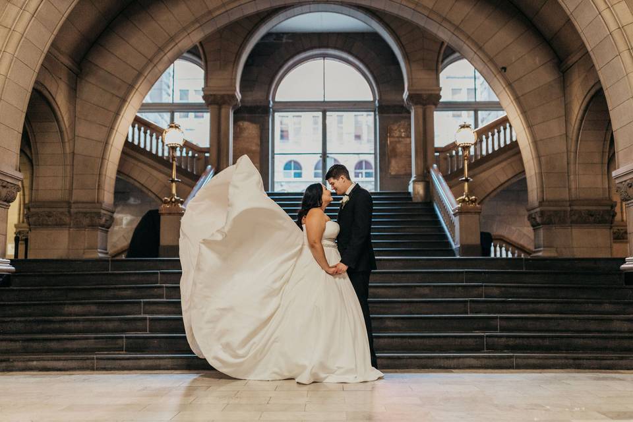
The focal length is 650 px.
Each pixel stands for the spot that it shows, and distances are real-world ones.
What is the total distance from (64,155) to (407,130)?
34.1ft

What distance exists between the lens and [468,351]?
6.90 m

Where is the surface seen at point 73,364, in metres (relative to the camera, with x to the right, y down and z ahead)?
(-2.38, 1.50, 6.40)

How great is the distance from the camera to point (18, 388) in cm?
530

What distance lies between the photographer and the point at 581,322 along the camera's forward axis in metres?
7.32

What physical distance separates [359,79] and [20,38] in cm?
1316

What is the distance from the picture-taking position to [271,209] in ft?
18.9

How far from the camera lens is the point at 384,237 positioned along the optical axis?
520 inches

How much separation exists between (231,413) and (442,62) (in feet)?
57.4

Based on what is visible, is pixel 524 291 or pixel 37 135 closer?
pixel 524 291

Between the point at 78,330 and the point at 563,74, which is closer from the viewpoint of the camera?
the point at 78,330

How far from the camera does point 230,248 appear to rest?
5.80 meters

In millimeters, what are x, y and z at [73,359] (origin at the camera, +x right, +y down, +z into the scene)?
(-2390, 1462, 6422)

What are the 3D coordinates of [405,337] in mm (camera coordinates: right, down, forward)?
(949, 1349, 6938)

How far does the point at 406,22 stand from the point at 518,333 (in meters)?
11.5

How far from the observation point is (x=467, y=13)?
12148 mm

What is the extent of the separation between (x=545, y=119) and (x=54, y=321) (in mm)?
9300

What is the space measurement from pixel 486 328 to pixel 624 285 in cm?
223

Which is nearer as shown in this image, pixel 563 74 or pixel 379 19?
pixel 563 74

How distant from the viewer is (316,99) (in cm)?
2034

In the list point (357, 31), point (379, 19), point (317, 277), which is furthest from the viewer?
point (357, 31)

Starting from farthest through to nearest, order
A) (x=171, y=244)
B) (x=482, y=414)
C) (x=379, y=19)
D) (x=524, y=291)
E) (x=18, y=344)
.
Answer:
(x=379, y=19) > (x=171, y=244) > (x=524, y=291) > (x=18, y=344) > (x=482, y=414)

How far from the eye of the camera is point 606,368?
252 inches
